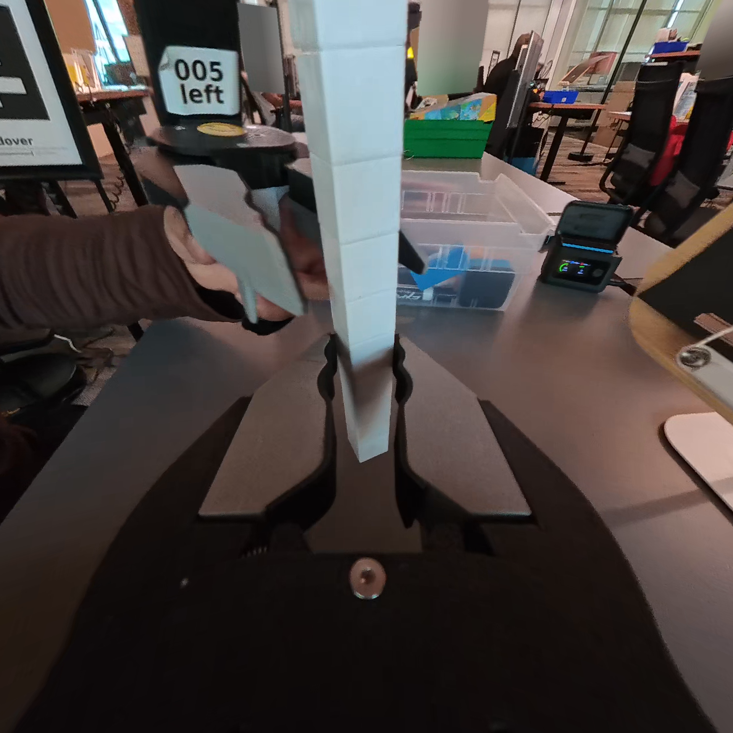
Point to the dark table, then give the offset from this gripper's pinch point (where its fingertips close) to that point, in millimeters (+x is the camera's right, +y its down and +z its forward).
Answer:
(535,357), offset (169, 5, 153)

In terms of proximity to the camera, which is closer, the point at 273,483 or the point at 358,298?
the point at 273,483

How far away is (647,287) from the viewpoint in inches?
8.32

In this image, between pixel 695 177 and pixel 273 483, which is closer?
pixel 273 483

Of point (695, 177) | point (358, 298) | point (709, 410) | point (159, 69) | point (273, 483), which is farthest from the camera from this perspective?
point (695, 177)

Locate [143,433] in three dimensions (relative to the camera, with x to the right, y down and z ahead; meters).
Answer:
(-0.169, 0.051, 0.233)

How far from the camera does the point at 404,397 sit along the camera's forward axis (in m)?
0.112

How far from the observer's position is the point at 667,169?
1820mm

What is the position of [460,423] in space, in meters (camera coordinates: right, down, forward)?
(0.026, 0.016, 0.086)

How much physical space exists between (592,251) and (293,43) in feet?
1.382

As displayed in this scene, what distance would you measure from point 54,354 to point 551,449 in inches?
68.53

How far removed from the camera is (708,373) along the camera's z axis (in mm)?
158

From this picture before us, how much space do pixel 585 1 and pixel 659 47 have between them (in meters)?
2.147

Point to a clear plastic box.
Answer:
(476, 221)

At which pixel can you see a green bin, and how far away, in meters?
[443,139], 1.002 meters

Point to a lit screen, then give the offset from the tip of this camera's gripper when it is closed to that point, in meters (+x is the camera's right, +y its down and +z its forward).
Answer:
(573, 268), offset (0.261, -0.109, 0.233)

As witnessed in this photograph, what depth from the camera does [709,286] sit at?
0.600 feet

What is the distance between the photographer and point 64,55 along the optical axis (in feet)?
4.959

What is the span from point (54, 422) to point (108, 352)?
1276 millimetres

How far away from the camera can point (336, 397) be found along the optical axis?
262mm

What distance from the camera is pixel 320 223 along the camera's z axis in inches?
3.79
